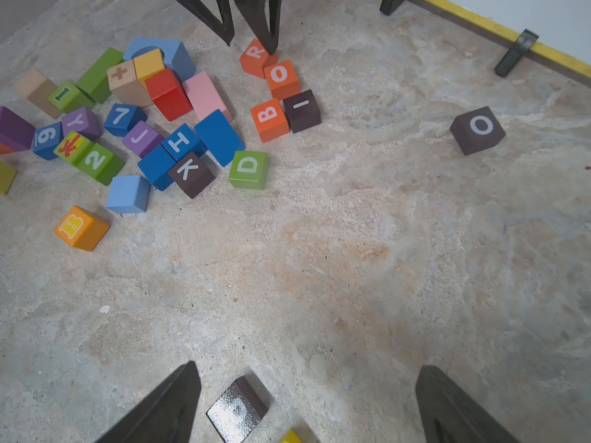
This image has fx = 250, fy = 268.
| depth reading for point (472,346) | 17.0 centimeters |
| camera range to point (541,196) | 19.9 centimeters |
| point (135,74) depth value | 27.7 centimeters |
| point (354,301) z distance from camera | 19.5 centimeters |
